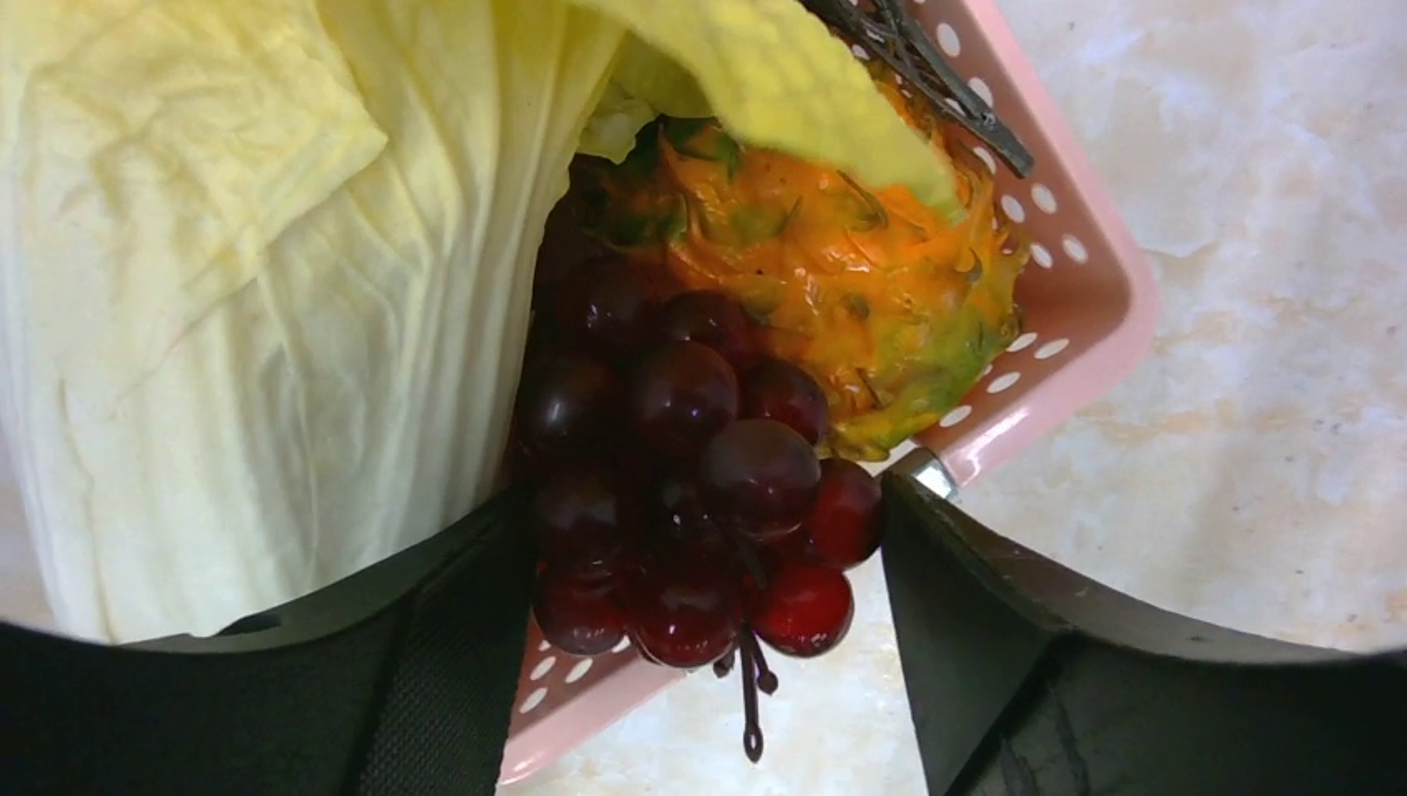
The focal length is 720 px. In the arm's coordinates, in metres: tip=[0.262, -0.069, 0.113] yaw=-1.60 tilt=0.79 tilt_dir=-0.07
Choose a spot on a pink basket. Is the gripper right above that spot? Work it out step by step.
Pink basket: pixel (1087, 294)
Spot straight below the gripper: (715, 491)
Error right in the image: about 0.095 m
Error up in the image: about 0.043 m
Image right, in the arm's axes = (cos(yaw), sin(yaw)) = (cos(-1.60), sin(-1.60)) = (-0.029, -1.000)
Image up, in the arm's axes = (-sin(yaw), cos(yaw)) = (1.000, -0.029)
Move = error right * image right + error up * image up = 0.095 * (-0.029, -1.000) + 0.043 * (1.000, -0.029) = (0.040, -0.096) m
Target = tip + move = (0.262, -0.069) + (0.040, -0.096) = (0.302, -0.165) m
Distance to move = sqrt(0.040^2 + (-0.096)^2) = 0.104 m
Lined up (within 0.02 m)? 0.104 >= 0.02, so no
